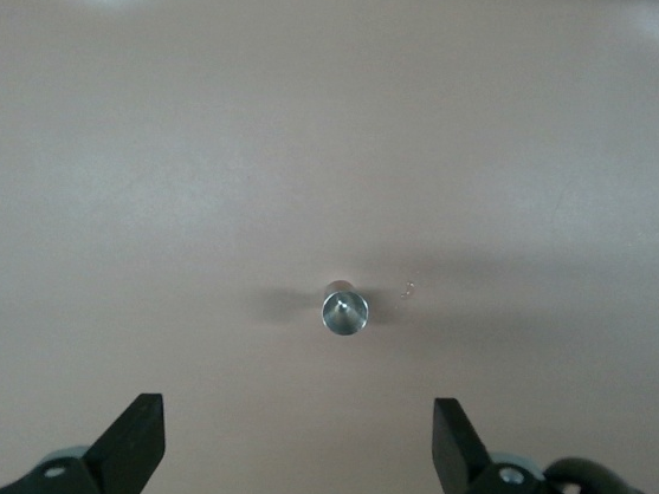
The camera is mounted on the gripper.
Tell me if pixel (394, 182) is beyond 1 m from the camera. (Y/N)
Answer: N.
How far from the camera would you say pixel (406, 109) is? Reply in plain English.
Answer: Looks like 0.586 m.
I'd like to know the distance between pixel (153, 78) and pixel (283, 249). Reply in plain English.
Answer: ~0.272 m
